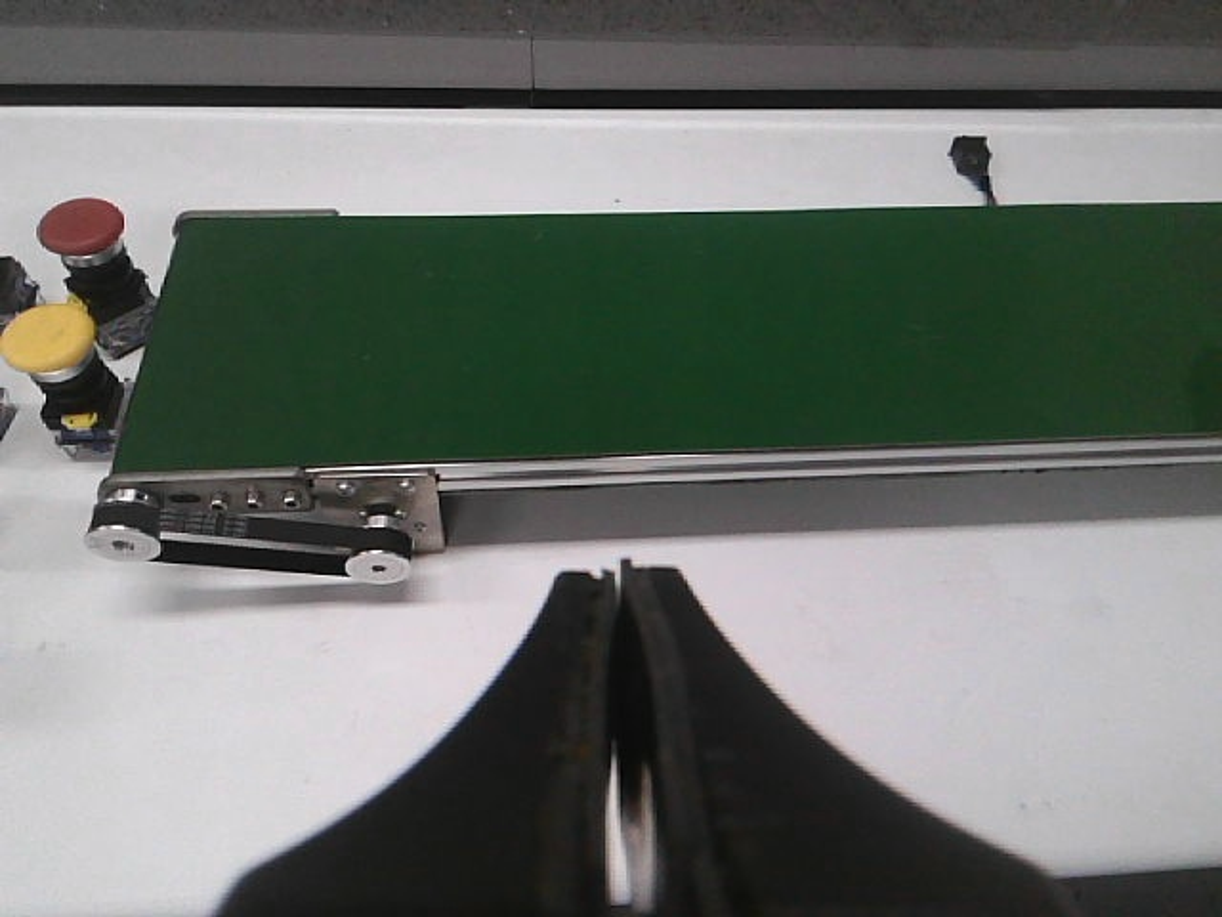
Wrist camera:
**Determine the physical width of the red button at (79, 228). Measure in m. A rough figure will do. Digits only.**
0.04

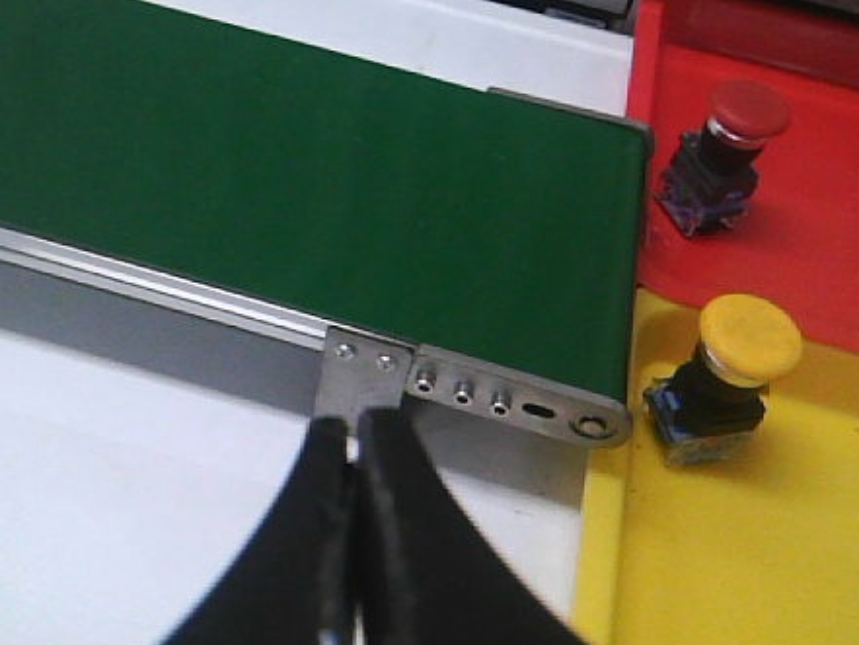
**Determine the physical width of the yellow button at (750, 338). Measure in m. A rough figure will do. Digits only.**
0.04

